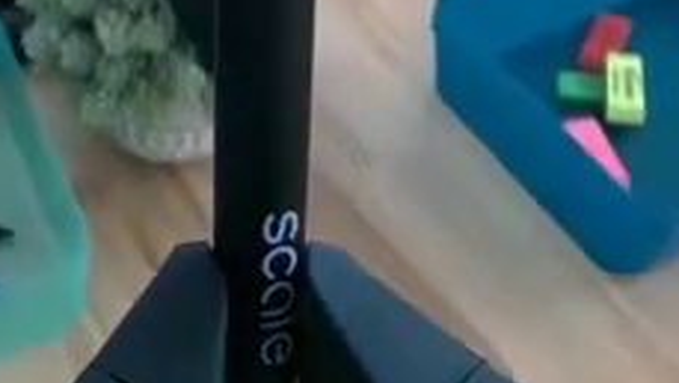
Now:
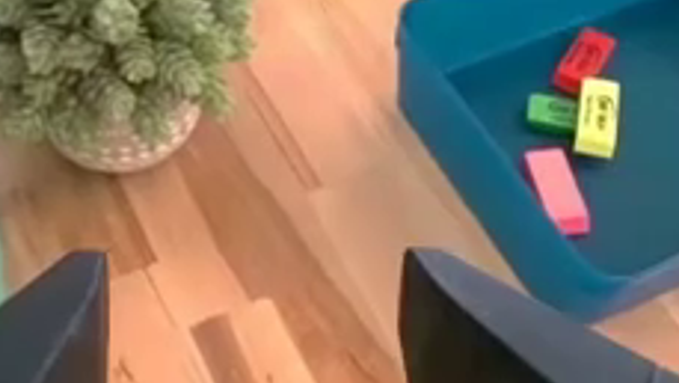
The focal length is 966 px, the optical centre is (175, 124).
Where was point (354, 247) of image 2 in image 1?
[414, 221]
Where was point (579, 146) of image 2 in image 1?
[611, 115]
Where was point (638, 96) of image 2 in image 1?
[660, 67]
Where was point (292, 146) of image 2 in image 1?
[340, 131]
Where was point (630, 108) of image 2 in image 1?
[653, 78]
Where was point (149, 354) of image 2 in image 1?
hidden
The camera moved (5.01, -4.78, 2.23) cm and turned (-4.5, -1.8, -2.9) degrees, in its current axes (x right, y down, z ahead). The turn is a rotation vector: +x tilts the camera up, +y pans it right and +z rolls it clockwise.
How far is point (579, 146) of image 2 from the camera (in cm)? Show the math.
Match in image 1: (611, 115)
Lens distortion: small
With the camera's turn undone = (611, 115) rotated by (4.5, 1.8, 2.9) degrees = (651, 62)
Parallax in y = 62 - 146 = -84 px
Pixels from centre = 62 - 124 = -62 px
Depth = (focal length × move down - pixels from centre × move ahead) / parallax = (966 × (-4.78) - (-62) × 2.23) / (-84) = (-4617.48 - (-138.26)) / (-84) = -4479.22 / (-84) = 53.3 cm
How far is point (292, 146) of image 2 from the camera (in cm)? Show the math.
Match in image 1: (340, 131)
Lens distortion: small
With the camera's turn undone = (340, 131) rotated by (4.5, 1.8, 2.9) degrees = (373, 64)
Parallax in y = 64 - 146 = -82 px
Pixels from centre = 64 - 124 = -60 px
Depth = (focal length × move down - pixels from centre × move ahead) / parallax = (966 × (-4.78) - (-60) × 2.23) / (-82) = (-4617.48 - (-133.8)) / (-82) = -4483.68 / (-82) = 54.7 cm
